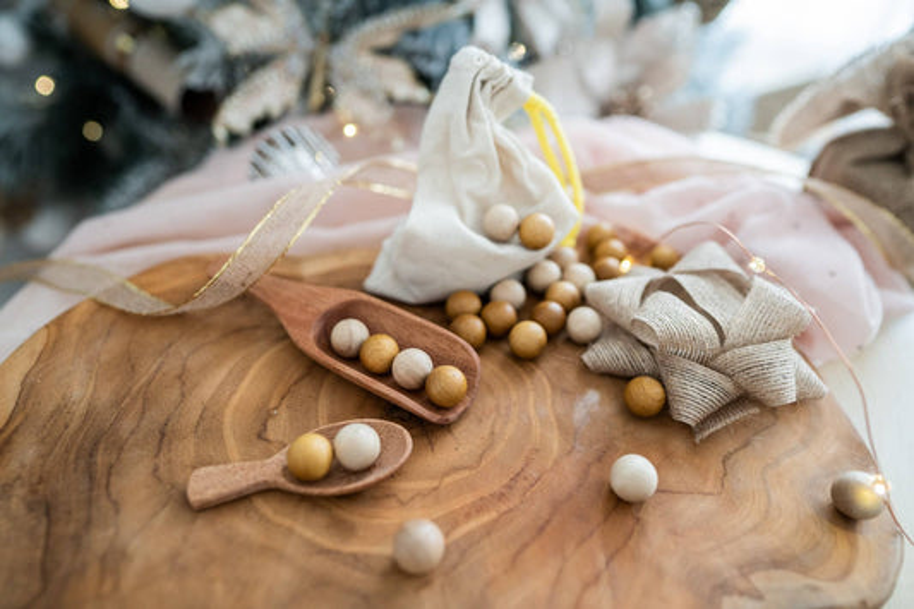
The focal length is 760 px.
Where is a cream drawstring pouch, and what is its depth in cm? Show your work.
Position in the image: (475, 184)
Opposite edges: (427, 301), (520, 74)
Size in the image = √((520 − 427)² + (301 − 74)²) = 245 px
Physical size ≈ 9.4 cm
Distance = focal length × physical size / size in the image = 760 × 9.4 / 245 = 29.2 cm
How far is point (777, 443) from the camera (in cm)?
25.6
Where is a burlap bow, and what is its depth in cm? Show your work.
Position in the image: (705, 338)
Opposite edges: (589, 301), (823, 385)
Size in the image = √((823 − 589)² + (385 − 301)²) = 249 px
Physical size ≈ 8.5 cm
Distance = focal length × physical size / size in the image = 760 × 8.5 / 249 = 25.9 cm
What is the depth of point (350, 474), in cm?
23.5
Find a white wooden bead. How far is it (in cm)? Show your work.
Position in the image: (419, 546)
Opposite edges: (410, 573), (426, 520)
Size in the image = √((426 − 410)² + (573 − 520)²) = 55 px
Physical size ≈ 1.5 cm
Distance = focal length × physical size / size in the image = 760 × 1.5 / 55 = 20.7 cm
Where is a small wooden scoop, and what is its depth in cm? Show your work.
Position in the image: (379, 318)
Opposite edges: (254, 285), (475, 391)
Size in the image = √((475 − 254)² + (391 − 285)²) = 245 px
Physical size ≈ 9.1 cm
Distance = focal length × physical size / size in the image = 760 × 9.1 / 245 = 28.2 cm
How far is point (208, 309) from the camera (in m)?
0.298
